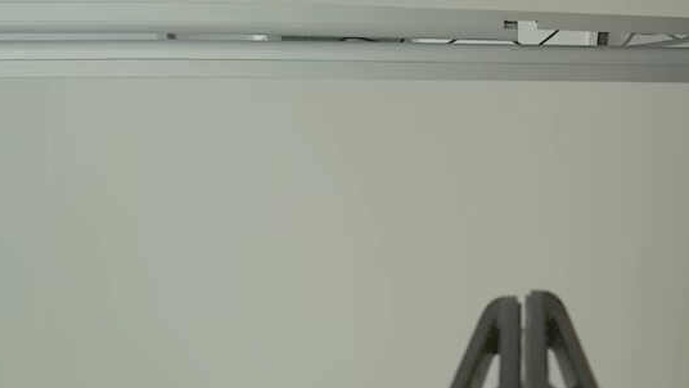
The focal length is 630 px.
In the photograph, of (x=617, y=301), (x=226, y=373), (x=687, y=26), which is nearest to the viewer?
(x=687, y=26)

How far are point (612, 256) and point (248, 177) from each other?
0.44 m

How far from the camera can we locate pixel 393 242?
78.6 centimetres

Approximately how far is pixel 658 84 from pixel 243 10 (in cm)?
44.6

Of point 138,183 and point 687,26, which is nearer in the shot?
point 687,26

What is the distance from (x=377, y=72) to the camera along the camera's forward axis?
0.72 meters

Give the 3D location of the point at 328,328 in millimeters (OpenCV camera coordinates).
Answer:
(-21, 177, 856)

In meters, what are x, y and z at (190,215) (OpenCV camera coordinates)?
(-0.179, 0.028, 0.840)

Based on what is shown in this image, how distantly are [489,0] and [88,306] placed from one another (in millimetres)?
647

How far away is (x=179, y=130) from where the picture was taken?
0.80 metres

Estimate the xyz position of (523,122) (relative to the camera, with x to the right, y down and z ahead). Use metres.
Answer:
(0.195, -0.082, 0.688)

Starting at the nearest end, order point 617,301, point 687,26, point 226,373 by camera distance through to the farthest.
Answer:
1. point 687,26
2. point 617,301
3. point 226,373

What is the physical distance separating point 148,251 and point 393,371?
343 millimetres

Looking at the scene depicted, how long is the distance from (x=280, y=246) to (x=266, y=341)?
148mm

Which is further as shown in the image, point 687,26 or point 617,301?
point 617,301

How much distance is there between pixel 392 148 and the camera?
2.435ft

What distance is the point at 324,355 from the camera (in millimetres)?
874

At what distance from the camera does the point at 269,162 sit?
31.03 inches

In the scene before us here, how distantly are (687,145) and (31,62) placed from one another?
73.0 cm

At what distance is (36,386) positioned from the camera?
39.48 inches

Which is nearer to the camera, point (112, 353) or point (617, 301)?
point (617, 301)

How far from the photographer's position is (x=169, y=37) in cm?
77.1

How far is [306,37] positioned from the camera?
732mm
